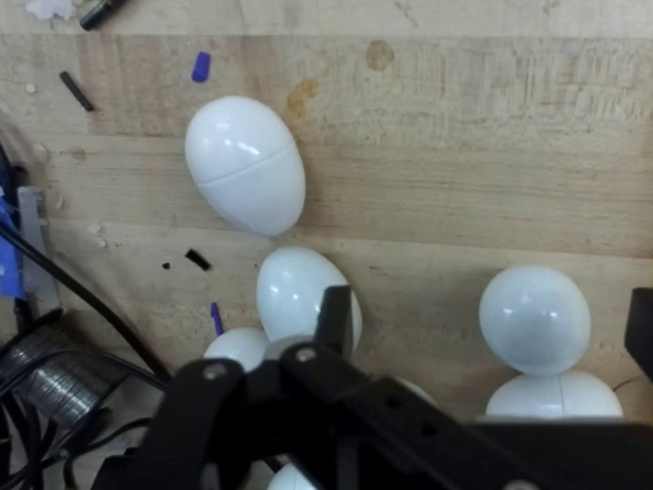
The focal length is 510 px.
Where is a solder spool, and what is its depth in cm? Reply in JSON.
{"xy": [67, 387], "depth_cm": 27.3}
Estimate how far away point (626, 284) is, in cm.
24.0
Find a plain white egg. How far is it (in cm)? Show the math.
Location: (534, 306)
Opposite edges: (479, 320), (590, 320)
Size in the image = 590 − 479 = 111 px
Actual size ≈ 4.6 cm
Depth = focal length × actual size ÷ size in the image = 510 × 4.6 ÷ 111 = 21.1 cm
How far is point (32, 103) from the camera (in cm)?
25.4
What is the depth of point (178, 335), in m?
0.297
